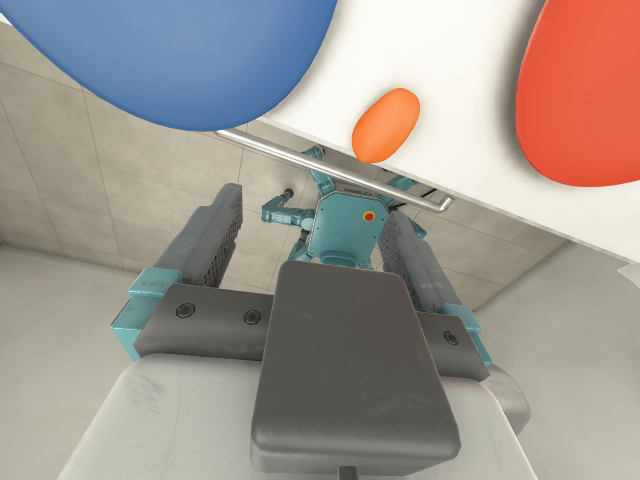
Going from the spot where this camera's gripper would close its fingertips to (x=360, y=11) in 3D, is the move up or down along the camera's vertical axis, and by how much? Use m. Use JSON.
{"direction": "up", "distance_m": 0.203}

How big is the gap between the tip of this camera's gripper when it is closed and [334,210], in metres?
0.753

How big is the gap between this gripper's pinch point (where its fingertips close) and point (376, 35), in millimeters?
215

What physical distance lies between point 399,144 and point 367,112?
53 mm

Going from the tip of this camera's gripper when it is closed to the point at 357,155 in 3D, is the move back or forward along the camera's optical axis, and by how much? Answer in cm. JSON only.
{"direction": "forward", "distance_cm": 13.9}

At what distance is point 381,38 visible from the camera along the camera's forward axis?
0.786ft

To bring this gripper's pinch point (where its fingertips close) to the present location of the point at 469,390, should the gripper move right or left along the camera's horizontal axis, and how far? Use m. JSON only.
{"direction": "right", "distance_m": 0.042}

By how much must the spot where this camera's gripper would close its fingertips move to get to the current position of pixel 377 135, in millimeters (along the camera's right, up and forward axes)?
(69, 104, 113)

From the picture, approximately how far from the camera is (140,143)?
39.55 inches

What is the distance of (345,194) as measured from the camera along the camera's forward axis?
34.02 inches

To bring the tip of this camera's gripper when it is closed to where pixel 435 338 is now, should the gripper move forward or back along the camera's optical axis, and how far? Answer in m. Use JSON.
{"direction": "back", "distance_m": 0.085}

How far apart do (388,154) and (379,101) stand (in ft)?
0.193

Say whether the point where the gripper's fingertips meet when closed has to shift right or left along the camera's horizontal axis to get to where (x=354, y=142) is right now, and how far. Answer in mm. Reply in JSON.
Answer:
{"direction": "right", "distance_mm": 45}

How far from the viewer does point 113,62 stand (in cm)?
24.3

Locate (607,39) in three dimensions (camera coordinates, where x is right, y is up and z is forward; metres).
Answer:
(0.287, 0.200, 0.236)

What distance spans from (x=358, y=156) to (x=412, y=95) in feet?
0.274

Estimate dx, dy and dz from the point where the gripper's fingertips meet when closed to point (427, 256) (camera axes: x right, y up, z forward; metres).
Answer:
(0.058, -0.024, -0.036)

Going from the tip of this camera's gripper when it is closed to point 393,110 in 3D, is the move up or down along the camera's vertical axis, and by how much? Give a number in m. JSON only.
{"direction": "up", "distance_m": 0.125}

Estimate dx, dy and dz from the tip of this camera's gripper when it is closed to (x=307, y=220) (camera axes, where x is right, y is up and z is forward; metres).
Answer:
(-0.048, 0.063, 0.795)

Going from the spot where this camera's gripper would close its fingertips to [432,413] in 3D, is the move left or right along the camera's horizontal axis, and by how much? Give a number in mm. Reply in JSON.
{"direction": "right", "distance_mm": 20}
